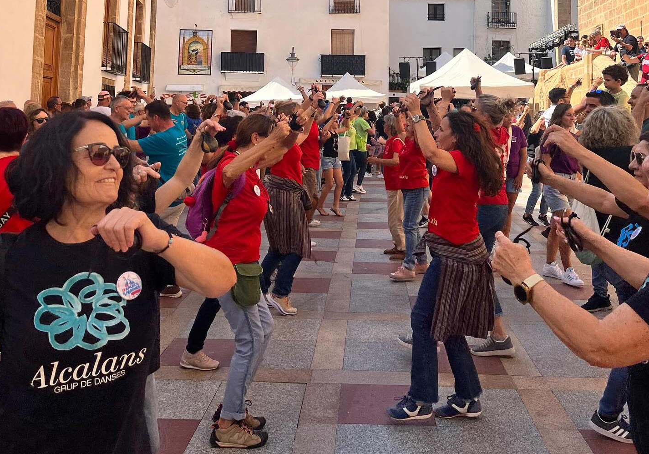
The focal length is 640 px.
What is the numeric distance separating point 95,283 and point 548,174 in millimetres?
2449

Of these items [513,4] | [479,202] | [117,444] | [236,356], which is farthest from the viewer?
[513,4]

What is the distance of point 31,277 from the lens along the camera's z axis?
68.6 inches

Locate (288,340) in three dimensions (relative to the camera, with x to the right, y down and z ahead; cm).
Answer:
(-29, 92, 519)

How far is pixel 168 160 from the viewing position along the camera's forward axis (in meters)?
6.26

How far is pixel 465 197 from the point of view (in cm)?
400

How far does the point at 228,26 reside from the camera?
35.9 meters

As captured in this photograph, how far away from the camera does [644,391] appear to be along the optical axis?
6.35 ft

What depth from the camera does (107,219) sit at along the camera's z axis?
1592 millimetres

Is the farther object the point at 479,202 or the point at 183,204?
the point at 183,204

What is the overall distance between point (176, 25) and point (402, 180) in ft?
103

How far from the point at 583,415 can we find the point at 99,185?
3256 mm

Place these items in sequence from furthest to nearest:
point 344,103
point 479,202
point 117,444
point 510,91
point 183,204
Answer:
point 344,103
point 510,91
point 183,204
point 479,202
point 117,444

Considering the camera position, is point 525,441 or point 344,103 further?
point 344,103

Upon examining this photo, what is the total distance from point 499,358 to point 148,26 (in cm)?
2007

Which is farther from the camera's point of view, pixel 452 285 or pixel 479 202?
pixel 479 202

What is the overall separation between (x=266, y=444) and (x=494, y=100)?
129 inches

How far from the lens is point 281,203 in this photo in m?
6.23

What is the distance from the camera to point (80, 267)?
69.5 inches

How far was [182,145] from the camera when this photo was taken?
6313 millimetres

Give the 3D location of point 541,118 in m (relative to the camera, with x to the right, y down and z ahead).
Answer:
(2.32, -1.16, 6.84)

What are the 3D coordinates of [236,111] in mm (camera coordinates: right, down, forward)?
(-692, -911, 5051)

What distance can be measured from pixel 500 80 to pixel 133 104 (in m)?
8.04
